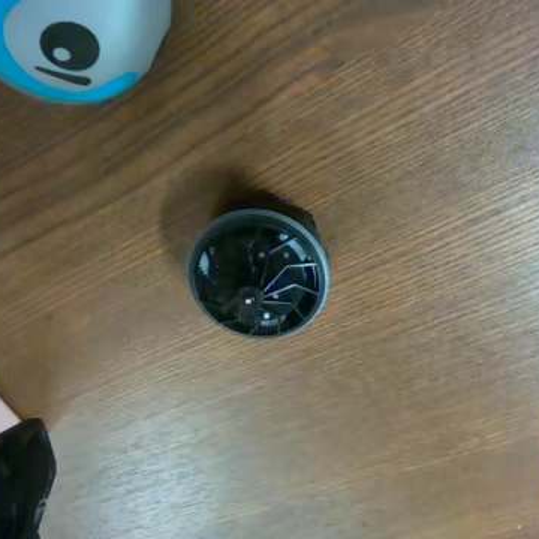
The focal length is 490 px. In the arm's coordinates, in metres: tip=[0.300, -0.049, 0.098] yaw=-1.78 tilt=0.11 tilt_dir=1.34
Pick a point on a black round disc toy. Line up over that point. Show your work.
Black round disc toy: at (258, 268)
Going straight down, the gripper lands at: (314, 266)
Gap right in the image: about -0.019 m
Gap up in the image: about -0.001 m
Image right, in the arm's axes = (cos(yaw), sin(yaw)) = (cos(-1.78), sin(-1.78)) = (-0.208, -0.978)
Image up, in the arm's axes = (-sin(yaw), cos(yaw)) = (0.978, -0.208)
Move = gap right * image right + gap up * image up = -0.019 * (-0.208, -0.978) + (-0.001) * (0.978, -0.208) = (0.003, 0.019) m
Target = tip + move = (0.300, -0.049) + (0.003, 0.019) = (0.303, -0.030) m
Length of the move = sqrt(0.003^2 + 0.019^2) = 0.019 m
Lined up already (within 0.02 m)? 0.019 < 0.02, so yes
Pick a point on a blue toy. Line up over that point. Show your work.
Blue toy: at (69, 50)
Going straight down, the gripper lands at: (314, 266)
Gap right in the image: about -0.061 m
Gap up in the image: about 0.071 m
Image right, in the arm's axes = (cos(yaw), sin(yaw)) = (cos(-1.78), sin(-1.78)) = (-0.208, -0.978)
Image up, in the arm's axes = (-sin(yaw), cos(yaw)) = (0.978, -0.208)
Move = gap right * image right + gap up * image up = -0.061 * (-0.208, -0.978) + 0.071 * (0.978, -0.208) = (0.082, 0.045) m
Target = tip + move = (0.300, -0.049) + (0.082, 0.045) = (0.382, -0.004) m
Length of the move = sqrt(0.082^2 + 0.045^2) = 0.094 m
Lined up already (within 0.02 m)? 0.094 >= 0.02, so no
